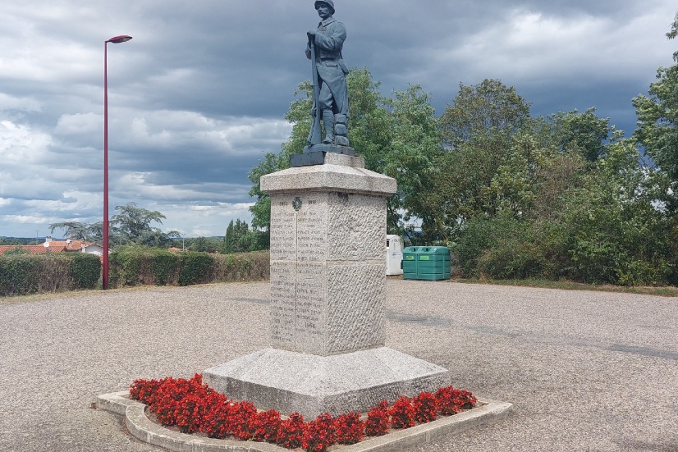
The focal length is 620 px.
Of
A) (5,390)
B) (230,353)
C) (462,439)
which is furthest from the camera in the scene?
(230,353)

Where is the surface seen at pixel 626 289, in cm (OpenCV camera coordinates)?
(923, 203, 2045)

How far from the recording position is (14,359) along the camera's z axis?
8.87 metres

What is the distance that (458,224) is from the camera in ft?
96.3

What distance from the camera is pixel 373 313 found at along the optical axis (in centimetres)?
631

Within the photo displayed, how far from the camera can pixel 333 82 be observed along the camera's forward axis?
664 cm

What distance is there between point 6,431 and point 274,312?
2.69 metres

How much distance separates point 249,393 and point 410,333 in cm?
596

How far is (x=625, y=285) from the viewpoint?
828 inches

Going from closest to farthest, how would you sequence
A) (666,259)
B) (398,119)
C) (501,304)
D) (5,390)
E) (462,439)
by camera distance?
(462,439)
(5,390)
(501,304)
(666,259)
(398,119)

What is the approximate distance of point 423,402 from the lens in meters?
5.71

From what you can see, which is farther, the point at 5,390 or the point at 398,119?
the point at 398,119

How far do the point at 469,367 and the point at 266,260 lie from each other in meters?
16.3

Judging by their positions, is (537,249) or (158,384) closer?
(158,384)

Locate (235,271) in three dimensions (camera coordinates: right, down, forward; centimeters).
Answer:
(-391, 170, 2332)

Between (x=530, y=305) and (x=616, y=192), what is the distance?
786 centimetres

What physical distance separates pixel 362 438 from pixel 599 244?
61.1ft

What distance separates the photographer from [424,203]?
29780 millimetres

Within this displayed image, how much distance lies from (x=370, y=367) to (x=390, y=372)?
230 millimetres

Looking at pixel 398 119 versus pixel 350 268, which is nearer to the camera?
pixel 350 268

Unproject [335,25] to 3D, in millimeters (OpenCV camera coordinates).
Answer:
(-41, -2151, 6682)

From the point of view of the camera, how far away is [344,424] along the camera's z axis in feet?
16.4

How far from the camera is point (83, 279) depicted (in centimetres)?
1881
